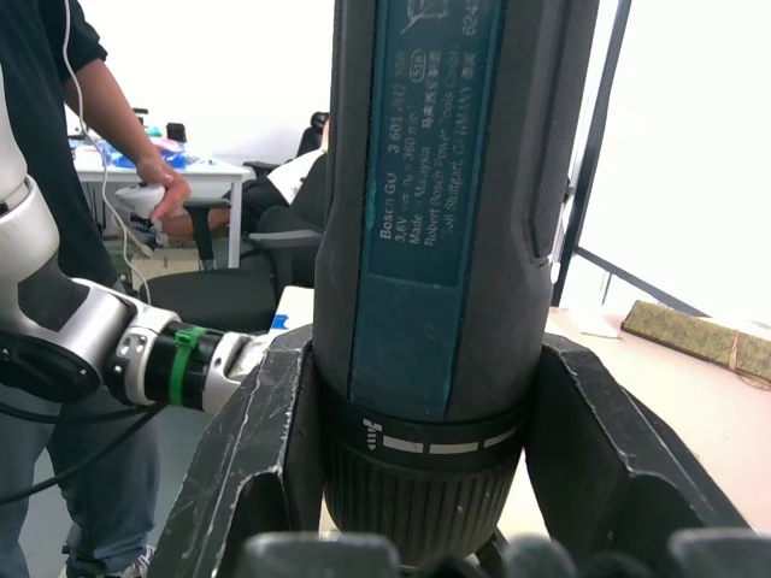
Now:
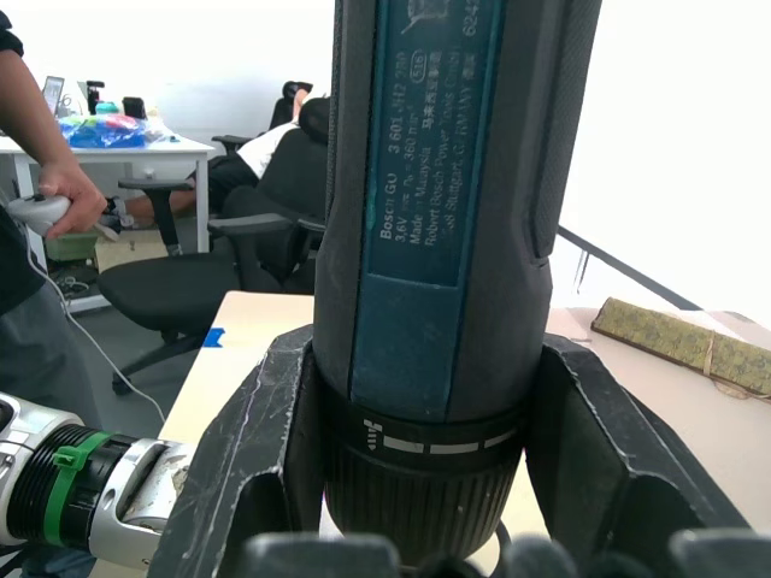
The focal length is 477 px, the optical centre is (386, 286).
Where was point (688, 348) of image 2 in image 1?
[714, 345]
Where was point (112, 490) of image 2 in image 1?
hidden
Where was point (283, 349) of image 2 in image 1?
on the gripper
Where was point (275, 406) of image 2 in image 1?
on the gripper
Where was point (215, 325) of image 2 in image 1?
[280, 311]
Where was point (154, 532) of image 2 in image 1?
hidden
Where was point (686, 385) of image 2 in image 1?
[712, 377]
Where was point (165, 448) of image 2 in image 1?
hidden
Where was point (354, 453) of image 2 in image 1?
on the gripper
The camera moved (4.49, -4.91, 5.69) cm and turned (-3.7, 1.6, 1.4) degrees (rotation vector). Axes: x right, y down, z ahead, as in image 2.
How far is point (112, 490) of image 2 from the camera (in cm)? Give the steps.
Same point in image 1: hidden, so can't triangulate
Estimated depth ≈ 22.1 cm
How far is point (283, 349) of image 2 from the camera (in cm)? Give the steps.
Same point in image 1: it moves with the camera, so can't triangulate
Estimated depth ≈ 7.7 cm
